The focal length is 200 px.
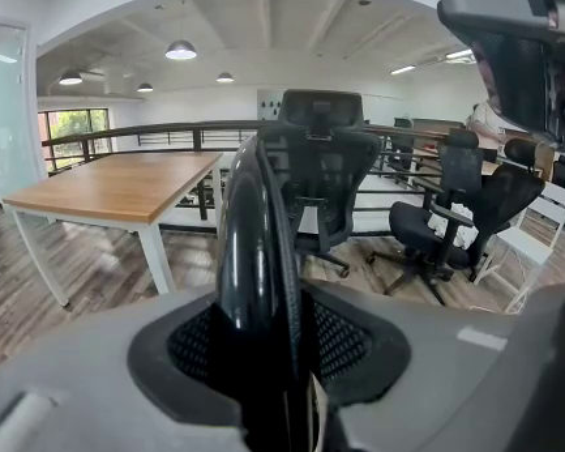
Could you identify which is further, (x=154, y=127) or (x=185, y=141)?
(x=185, y=141)

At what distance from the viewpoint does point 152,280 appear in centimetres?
120.7

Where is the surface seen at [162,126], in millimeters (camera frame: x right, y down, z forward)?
(-1023, -819, 1340)

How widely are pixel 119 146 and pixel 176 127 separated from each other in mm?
5718

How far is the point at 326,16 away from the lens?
2968 mm

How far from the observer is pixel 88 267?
116.4 centimetres

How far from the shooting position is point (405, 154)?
2504 millimetres

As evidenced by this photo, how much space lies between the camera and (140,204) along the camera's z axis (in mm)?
540

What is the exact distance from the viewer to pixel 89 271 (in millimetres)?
1138

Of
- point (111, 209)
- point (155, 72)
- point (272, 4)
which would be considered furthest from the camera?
point (155, 72)

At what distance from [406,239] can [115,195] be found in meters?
1.39

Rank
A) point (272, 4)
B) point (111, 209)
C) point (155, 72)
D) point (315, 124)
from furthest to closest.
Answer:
point (155, 72) > point (272, 4) > point (315, 124) > point (111, 209)

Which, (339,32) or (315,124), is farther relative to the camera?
(339,32)

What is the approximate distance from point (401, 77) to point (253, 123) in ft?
22.18

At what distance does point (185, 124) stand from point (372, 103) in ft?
20.44

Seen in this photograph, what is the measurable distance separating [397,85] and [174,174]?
740.3 centimetres

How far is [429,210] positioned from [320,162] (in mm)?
1082

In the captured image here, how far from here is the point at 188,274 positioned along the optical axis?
4.339 ft

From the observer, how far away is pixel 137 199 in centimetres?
57.0

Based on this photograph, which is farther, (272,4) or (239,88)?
(239,88)

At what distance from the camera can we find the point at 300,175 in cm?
86.7

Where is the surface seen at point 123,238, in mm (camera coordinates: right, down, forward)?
(-1488, 181, 1547)

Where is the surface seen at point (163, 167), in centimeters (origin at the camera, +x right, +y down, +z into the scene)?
(-64.2, -29.5, 91.5)
